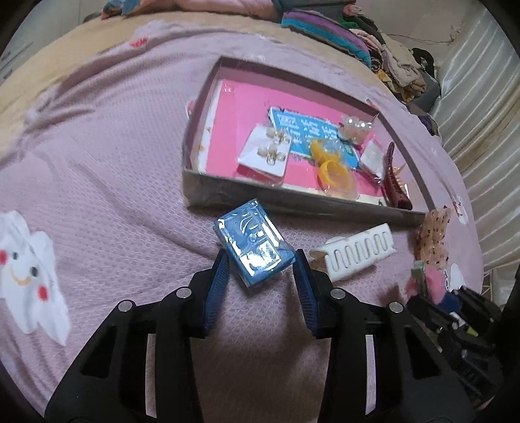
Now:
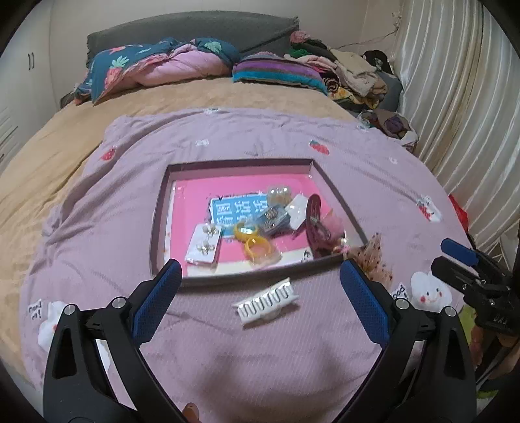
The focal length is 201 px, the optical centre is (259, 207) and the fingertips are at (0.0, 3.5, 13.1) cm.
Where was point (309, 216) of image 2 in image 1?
[390, 163]
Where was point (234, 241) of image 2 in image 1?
[304, 161]
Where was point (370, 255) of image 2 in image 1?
[438, 226]
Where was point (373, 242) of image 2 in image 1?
[442, 214]
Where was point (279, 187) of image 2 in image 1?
[357, 120]
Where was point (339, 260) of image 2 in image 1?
[417, 220]
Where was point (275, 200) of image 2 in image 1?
[349, 133]
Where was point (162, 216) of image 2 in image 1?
[204, 107]
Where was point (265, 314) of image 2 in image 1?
[359, 269]
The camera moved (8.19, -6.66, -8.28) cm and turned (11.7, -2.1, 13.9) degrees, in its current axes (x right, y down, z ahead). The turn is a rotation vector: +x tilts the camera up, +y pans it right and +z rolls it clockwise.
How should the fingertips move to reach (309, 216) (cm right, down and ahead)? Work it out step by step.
In image 1: (390, 163)
Lens distortion: too large to triangulate
Depth by eye ≈ 30.8 cm
Right of the camera ≈ 7.9 cm
Down from the camera ≈ 1.4 cm
Offset = (right, down, depth) - fingertips = (7.9, 1.4, 30.8) - (0.0, 3.5, 13.1) = (7.9, -2.1, 17.7) cm
If I closed now, would that point be between the fingertips? no
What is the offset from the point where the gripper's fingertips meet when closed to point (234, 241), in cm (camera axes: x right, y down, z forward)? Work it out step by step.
In image 1: (304, 161)
Lens distortion: small
Without the rotation = (304, 161) rotated by (-11.7, 2.1, -13.9) degrees = (303, 192)
Shift in x = 303 - 234 = 69 px
Pixels from centre = 303 - 259 = 44 px
Depth = (focal length × move right - pixels from centre × move ahead) / shift = (201 × 8.19 - 44 × (-8.28)) / 69 = (1646.19 - (-364.32)) / 69 = 2010.51 / 69 = 29.1 cm
Right of the camera = (x - centre x) × depth / focal length = (234 - 259) × 29.1 / 201 = -3.6 cm
Down from the camera = (y - centre y) × depth / focal length = (241 - 207) × 29.1 / 201 = 4.9 cm
Offset = (right, down, depth) - fingertips = (-3.6, 4.9, 29.1) - (0.0, 3.5, 13.1) = (-3.6, 1.4, 16.0) cm
If I closed now, would that point be between the fingertips? no
